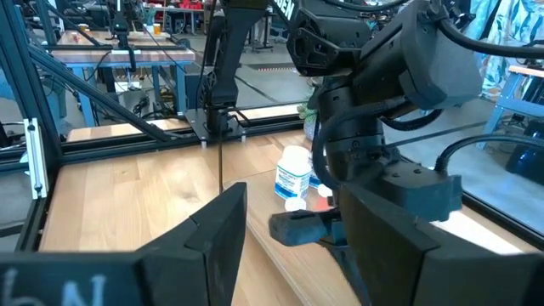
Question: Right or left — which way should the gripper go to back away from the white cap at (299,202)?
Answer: Left

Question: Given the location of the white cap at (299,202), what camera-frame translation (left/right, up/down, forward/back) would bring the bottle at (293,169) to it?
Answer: Right 1.1 cm / down 5.4 cm / forward 1.3 cm

